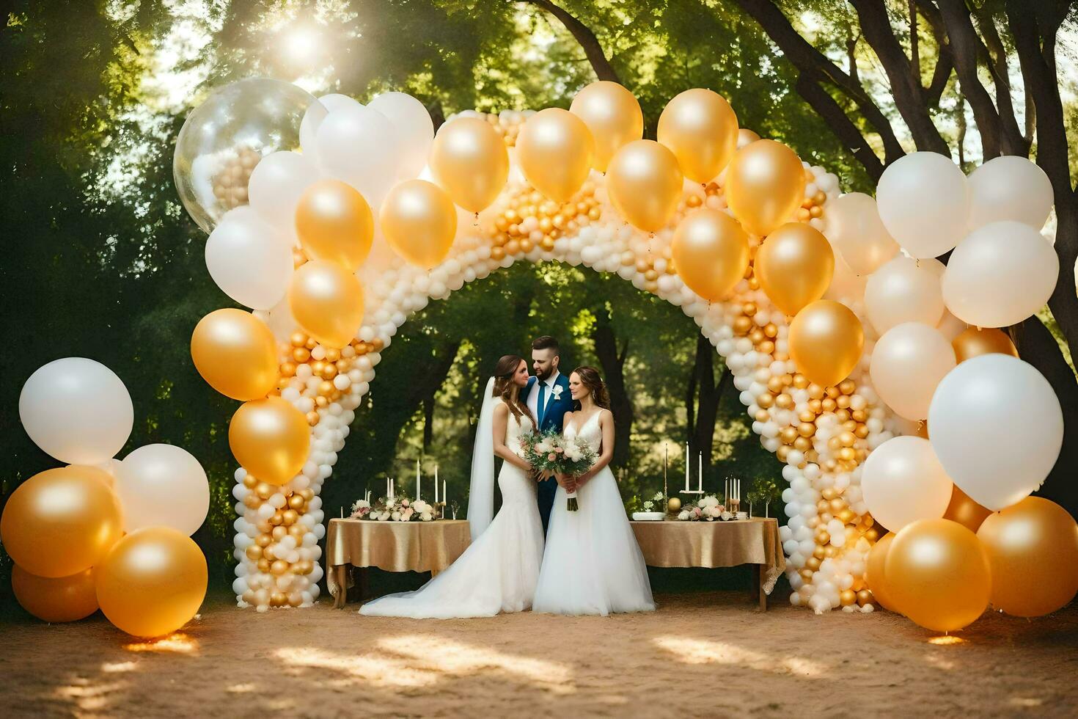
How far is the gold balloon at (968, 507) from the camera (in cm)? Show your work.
Opposite edges: (953, 485), (991, 513)
Actual size ≈ 29.3 cm
Size in the image = √((991 − 953)² + (513 − 485)²) = 47 px
Focal length ≈ 1080 px
Distance = focal length × actual size / size in the image = 1080 × 29.3 / 47 = 673.3 cm
